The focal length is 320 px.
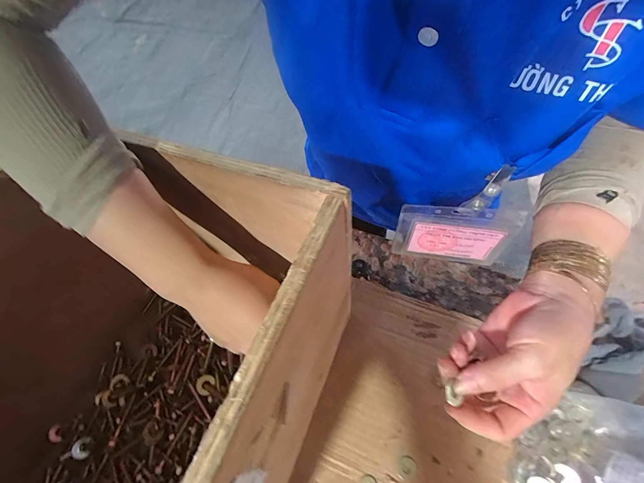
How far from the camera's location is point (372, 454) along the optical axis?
1.074 ft

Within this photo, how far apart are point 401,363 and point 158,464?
26.0 cm

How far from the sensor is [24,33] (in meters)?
0.183

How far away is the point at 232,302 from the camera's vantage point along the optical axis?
0.836ft

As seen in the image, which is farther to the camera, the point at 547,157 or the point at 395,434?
the point at 395,434

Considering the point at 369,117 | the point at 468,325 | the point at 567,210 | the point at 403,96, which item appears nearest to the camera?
the point at 403,96

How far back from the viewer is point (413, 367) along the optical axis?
368 millimetres

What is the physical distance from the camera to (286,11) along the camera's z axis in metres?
0.218

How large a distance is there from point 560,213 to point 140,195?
341 mm

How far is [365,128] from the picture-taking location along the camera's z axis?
252mm

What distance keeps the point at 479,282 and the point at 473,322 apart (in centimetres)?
5.7

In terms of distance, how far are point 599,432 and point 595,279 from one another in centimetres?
17.9

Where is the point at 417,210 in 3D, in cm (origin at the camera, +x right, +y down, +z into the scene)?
(8.3, -2.7, 27.9)

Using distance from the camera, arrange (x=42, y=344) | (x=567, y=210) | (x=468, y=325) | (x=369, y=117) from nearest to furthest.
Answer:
1. (x=369, y=117)
2. (x=567, y=210)
3. (x=42, y=344)
4. (x=468, y=325)

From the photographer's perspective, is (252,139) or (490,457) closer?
(490,457)

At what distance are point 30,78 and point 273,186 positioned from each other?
148 mm

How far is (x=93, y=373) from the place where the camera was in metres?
0.367

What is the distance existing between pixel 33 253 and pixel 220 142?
5.936 feet

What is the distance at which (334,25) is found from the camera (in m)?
0.206

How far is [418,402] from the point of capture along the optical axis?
1.137ft

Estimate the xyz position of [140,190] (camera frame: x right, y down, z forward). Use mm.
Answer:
(-125, -35, 222)

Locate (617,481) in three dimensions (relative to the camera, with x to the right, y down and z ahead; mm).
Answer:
(263, 214, 287)

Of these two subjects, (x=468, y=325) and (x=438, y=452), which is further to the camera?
(x=468, y=325)
